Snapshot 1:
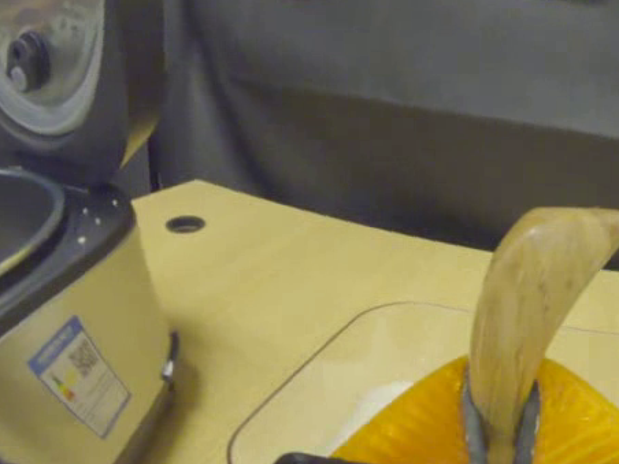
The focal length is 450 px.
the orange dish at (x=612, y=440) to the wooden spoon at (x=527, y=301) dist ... 4.5 centimetres.
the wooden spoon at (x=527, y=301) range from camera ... 9.7 centimetres.
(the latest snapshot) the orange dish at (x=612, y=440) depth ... 7.7 centimetres.
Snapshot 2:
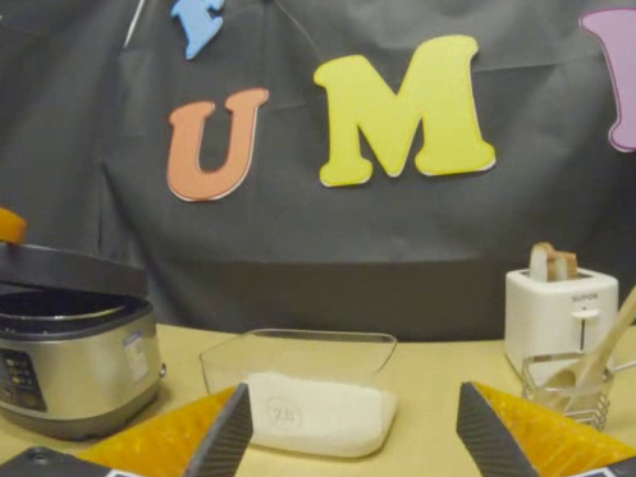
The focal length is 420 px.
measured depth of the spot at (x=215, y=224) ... 102.3 centimetres.
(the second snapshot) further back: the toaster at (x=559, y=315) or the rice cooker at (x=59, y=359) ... The toaster.
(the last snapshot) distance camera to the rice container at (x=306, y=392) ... 39.7 centimetres.
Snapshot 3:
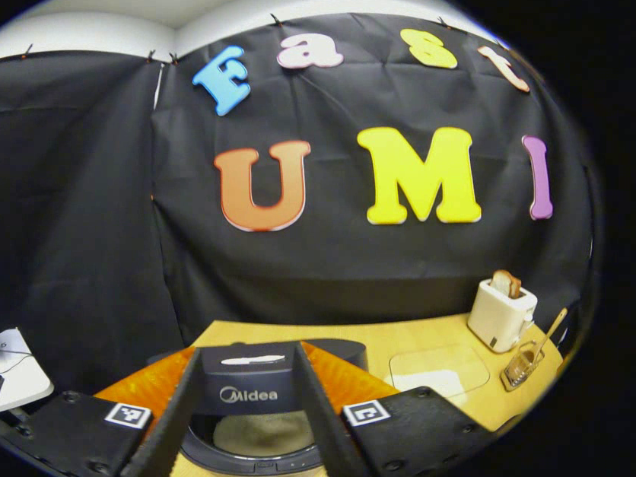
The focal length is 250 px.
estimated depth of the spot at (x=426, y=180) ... 59.3 centimetres.
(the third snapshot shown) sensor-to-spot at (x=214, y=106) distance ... 69.2 centimetres.
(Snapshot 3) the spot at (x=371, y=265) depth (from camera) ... 66.5 centimetres.
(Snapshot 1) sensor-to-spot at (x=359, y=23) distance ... 59.7 centimetres.
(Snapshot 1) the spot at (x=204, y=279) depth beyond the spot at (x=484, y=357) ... 34.9 centimetres.
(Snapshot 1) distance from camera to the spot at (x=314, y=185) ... 76.6 centimetres.
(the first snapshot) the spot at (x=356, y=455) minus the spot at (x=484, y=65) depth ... -39.5 centimetres.
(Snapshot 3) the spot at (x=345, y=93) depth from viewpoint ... 59.6 centimetres.
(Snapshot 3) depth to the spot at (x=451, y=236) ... 60.8 centimetres.
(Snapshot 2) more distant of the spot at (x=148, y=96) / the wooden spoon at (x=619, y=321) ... The spot at (x=148, y=96).
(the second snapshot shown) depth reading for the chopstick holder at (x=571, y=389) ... 30.5 centimetres.
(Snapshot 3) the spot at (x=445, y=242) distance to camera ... 61.6 centimetres.
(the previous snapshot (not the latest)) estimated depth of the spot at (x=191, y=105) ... 109.6 centimetres.
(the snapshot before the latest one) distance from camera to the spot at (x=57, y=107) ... 107.3 centimetres.
